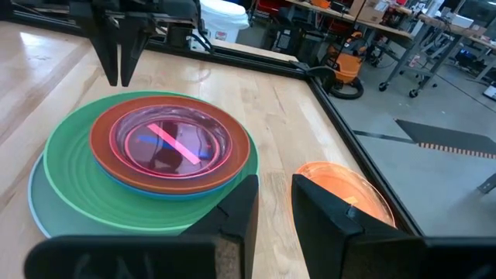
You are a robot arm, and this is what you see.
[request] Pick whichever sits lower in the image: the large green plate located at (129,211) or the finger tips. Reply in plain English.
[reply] The large green plate located at (129,211) is lower in the image.
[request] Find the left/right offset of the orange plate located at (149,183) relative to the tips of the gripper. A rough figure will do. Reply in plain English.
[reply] I need to move sideways to line up with the orange plate located at (149,183), and the move is 4 in left.
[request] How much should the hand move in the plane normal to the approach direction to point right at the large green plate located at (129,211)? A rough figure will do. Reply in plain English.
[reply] The sideways and vertical offset from the gripper's axis to the large green plate located at (129,211) is 5 in left and 4 in down.
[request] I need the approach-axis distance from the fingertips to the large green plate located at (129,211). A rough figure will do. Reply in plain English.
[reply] The forward offset of the large green plate located at (129,211) from the gripper's fingertips along the tool axis is 5 in.
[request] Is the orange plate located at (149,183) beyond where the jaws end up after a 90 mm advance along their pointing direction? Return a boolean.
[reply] true
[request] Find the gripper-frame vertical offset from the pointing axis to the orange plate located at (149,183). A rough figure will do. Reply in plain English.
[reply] The up/down move of the end effector in its own frame that lines it up with the orange plate located at (149,183) is 3 in down.
